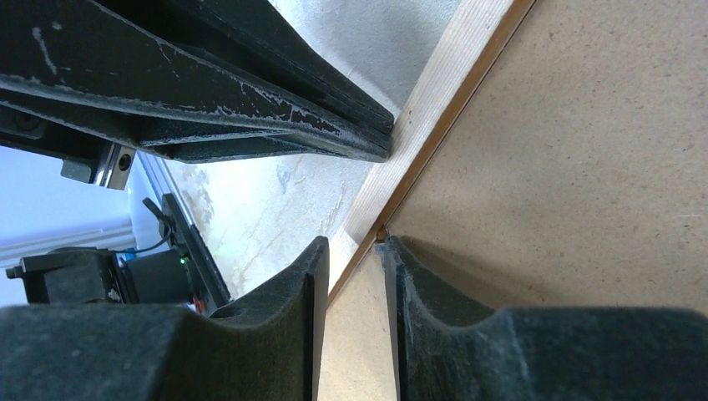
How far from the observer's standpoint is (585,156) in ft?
0.307

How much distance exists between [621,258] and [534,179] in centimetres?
3.0

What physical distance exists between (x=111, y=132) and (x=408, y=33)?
0.351 feet

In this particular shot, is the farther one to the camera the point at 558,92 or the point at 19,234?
the point at 19,234

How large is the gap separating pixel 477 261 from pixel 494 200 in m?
0.023

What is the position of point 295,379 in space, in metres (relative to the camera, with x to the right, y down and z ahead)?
(-0.013, 0.036, 0.074)

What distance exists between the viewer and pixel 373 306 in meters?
0.172

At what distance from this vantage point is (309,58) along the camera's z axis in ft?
0.330

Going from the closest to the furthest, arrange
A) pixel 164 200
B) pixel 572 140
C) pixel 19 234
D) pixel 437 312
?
1. pixel 437 312
2. pixel 572 140
3. pixel 164 200
4. pixel 19 234

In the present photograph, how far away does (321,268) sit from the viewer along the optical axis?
0.393 feet

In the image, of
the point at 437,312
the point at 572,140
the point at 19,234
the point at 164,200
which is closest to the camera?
the point at 437,312

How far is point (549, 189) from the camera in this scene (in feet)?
0.335

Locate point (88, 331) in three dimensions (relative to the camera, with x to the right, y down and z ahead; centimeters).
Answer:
(-2.5, 1.1, 3.3)

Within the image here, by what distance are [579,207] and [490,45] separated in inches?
2.00

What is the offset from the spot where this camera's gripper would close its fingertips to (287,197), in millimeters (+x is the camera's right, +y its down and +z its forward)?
(-45, -21, 84)

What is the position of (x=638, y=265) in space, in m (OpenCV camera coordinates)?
(0.069, 0.015, 0.089)

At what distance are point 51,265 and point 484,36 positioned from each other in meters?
0.382

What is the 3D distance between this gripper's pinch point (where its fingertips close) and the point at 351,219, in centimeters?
1.2

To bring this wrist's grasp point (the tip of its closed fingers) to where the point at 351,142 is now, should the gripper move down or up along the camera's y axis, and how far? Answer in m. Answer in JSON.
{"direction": "up", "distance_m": 0.036}

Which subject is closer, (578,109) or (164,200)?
(578,109)

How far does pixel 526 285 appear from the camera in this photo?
0.112 m

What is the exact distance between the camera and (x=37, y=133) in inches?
3.30

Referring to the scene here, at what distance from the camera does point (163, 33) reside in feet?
0.263

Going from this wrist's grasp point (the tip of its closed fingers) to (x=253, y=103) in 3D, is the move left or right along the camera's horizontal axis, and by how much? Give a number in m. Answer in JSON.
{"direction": "left", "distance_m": 0.025}

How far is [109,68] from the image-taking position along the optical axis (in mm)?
68

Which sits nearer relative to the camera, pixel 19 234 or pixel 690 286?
pixel 690 286
